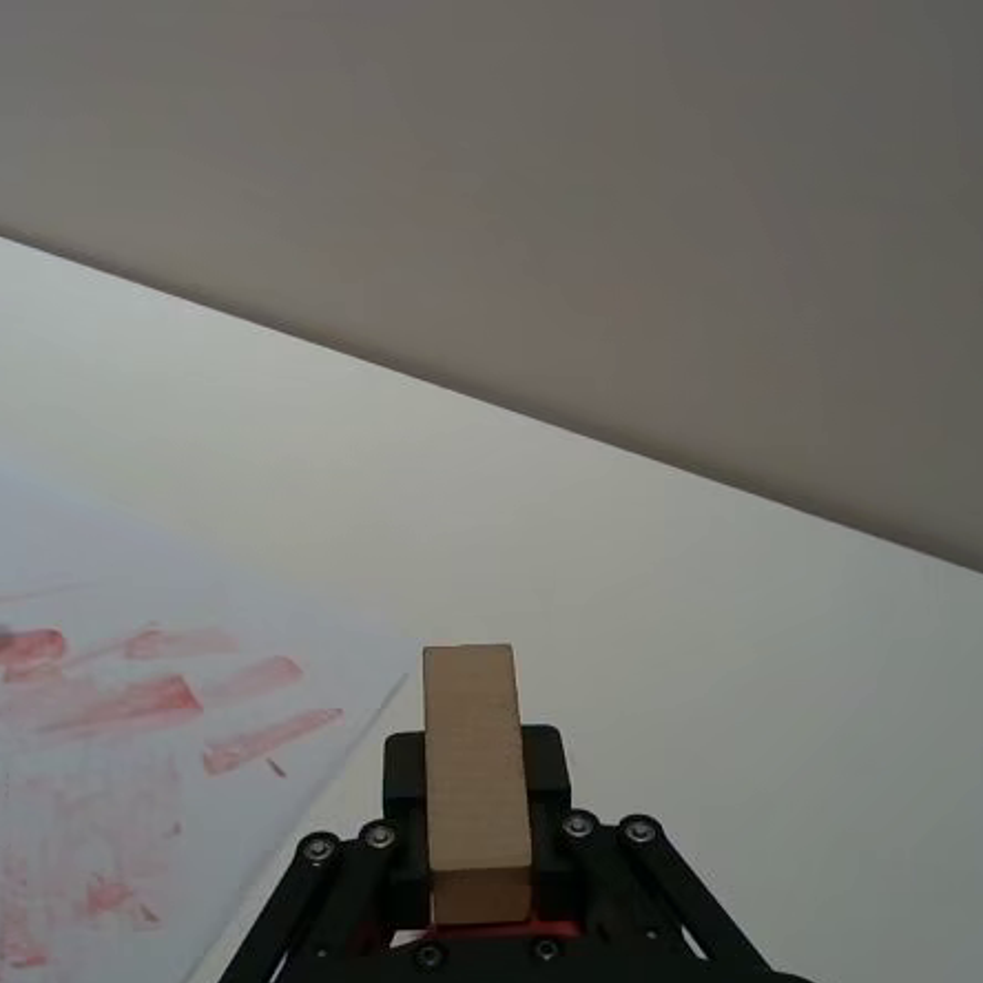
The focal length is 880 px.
**Question:** Give an estimate of the overall length of the stamp.
**Answer:** 4.8cm.

**Question:** For my lab report, what is the width of the stamp?
**Answer:** 1.7cm.

**Question:** From where this photo was taken, how far away is the stamp?
**Answer:** 14.9cm.

